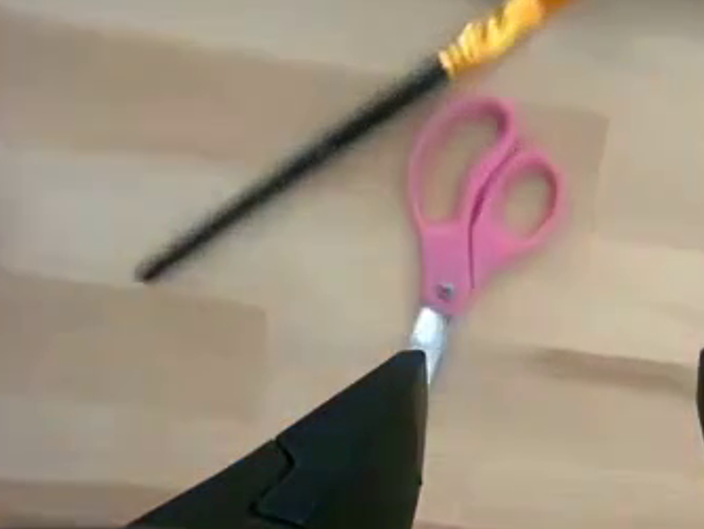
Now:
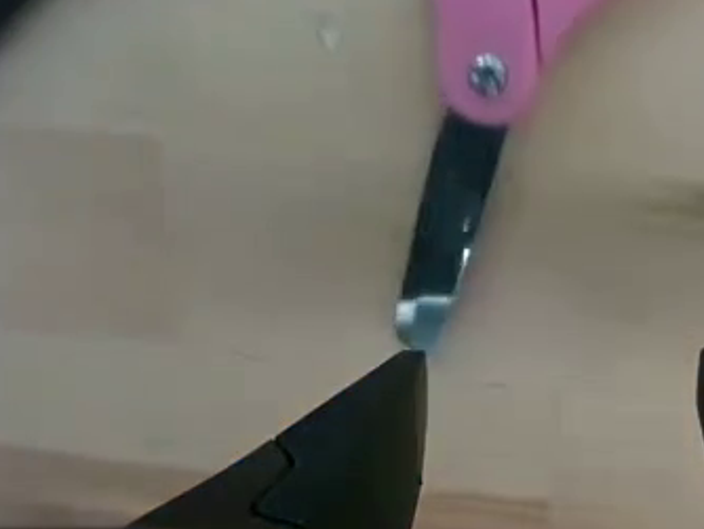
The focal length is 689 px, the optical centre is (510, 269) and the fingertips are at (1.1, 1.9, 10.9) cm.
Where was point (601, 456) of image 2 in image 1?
[497, 500]
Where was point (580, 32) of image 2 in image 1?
[493, 277]
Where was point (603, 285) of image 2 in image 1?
[503, 403]
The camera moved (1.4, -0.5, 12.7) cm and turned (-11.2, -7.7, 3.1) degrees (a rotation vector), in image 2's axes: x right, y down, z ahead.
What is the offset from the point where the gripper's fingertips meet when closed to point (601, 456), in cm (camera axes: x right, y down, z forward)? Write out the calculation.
In image 1: (497, 500)
Lens distortion: small
Corrected for the turn = (497, 500) rotated by (11.2, 7.7, -3.1) degrees = (597, 357)
Disparity in y = 357 - 456 = -99 px
Pixels from centre = 357 - 269 = 88 px
Depth = (focal length * move down - pixels from centre * move ahead) / disparity = (689 * (-0.5) - 88 * 12.7) / (-99) = (-344.5 - 1117.6) / (-99) = -1462.1 / (-99) = 14.8 cm
Right of the camera = (x - centre x) * depth / focal length = (601 - 510) * 14.8 / 689 = 2.0 cm
Down from the camera = (y - centre y) * depth / focal length = (456 - 269) * 14.8 / 689 = 4.0 cm
From the fingertips = (right, down, depth) - fingertips = (2.0, 4.0, 14.8) - (1.1, 1.9, 10.9) = (0.9, 2.1, 3.9) cm
Would closing now pinch that exact spot? no
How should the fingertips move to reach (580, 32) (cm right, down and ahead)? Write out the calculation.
In image 1: (493, 277)
Lens distortion: small
Corrected for the turn = (493, 277) rotated by (11.2, 7.7, -3.1) degrees = (583, 139)
Disparity in y = 139 - 32 = 107 px
Pixels from centre = 139 - 269 = -130 px
Depth = (focal length * move down - pixels from centre * move ahead) / disparity = (689 * (-0.5) - (-130) * 12.7) / 107 = (-344.5 - (-1651)) / 107 = 1306.5 / 107 = 12.2 cm
Right of the camera = (x - centre x) * depth / focal length = (580 - 510) * 12.2 / 689 = 1.2 cm
Down from the camera = (y - centre y) * depth / focal length = (32 - 269) * 12.2 / 689 = -4.2 cm
From the fingertips = (right, down, depth) - fingertips = (1.2, -4.2, 12.2) - (1.1, 1.9, 10.9) = (0.1, -6.1, 1.3) cm
Would closing now pinch that exact spot? no
